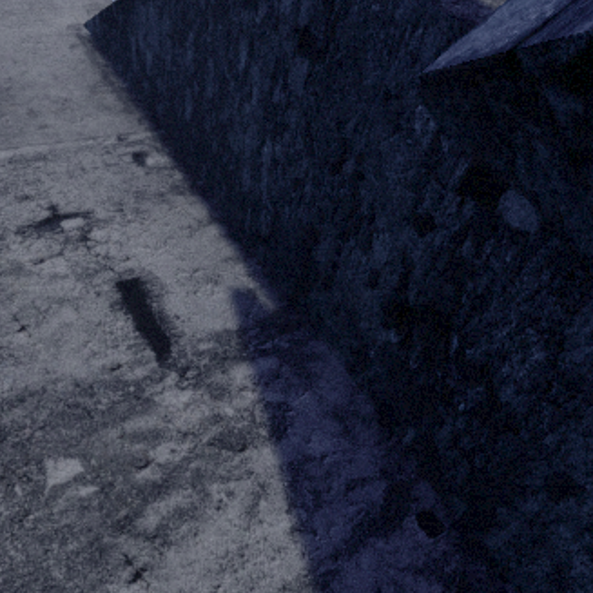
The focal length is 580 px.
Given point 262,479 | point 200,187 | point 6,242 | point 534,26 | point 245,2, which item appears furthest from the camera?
point 200,187

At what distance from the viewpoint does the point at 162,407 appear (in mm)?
3699

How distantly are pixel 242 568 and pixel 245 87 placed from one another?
3172mm

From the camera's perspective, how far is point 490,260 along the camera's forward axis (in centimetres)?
278

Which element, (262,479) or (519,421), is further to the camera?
(262,479)

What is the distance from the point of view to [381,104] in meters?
3.13

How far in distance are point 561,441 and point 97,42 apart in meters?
6.28

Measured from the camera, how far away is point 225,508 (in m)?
3.32

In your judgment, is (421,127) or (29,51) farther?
(29,51)

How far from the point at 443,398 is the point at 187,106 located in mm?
3389

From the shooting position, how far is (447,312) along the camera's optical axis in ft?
10.3

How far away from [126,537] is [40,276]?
200cm

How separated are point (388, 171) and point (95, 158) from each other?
307 cm

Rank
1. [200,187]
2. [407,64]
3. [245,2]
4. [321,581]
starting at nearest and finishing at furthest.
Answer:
[407,64] < [321,581] < [245,2] < [200,187]

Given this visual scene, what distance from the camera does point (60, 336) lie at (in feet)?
12.9

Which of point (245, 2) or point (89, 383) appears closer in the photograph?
point (89, 383)

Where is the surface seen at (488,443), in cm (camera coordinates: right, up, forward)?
(108, -82, 314)

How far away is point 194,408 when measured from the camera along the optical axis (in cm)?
373

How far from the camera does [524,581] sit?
10.5ft

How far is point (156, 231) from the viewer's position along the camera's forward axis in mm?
4789

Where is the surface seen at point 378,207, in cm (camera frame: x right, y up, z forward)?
(49, 52, 339)

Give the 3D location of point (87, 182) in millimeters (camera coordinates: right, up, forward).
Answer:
(-1707, 939, 5023)

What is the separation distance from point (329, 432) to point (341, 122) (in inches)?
77.1
